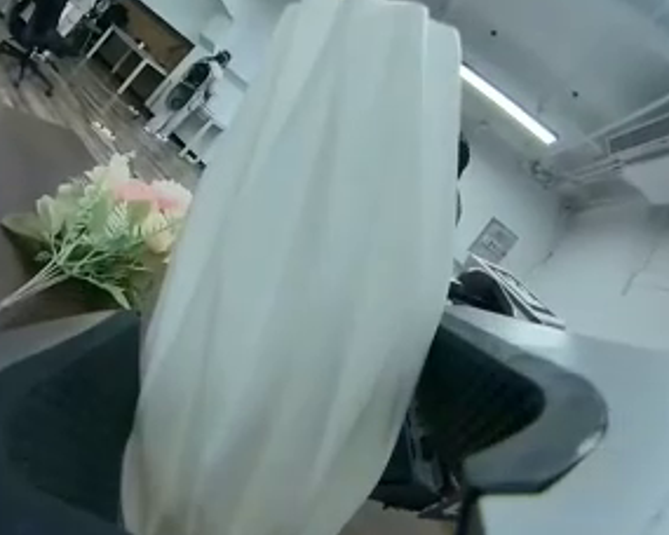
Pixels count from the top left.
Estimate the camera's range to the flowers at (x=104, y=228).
0.25 m

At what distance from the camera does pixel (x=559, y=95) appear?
3.31 m

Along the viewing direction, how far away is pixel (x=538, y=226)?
4.78 m

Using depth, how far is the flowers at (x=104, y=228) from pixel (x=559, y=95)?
4.41 m

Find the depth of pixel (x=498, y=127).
4.39 m

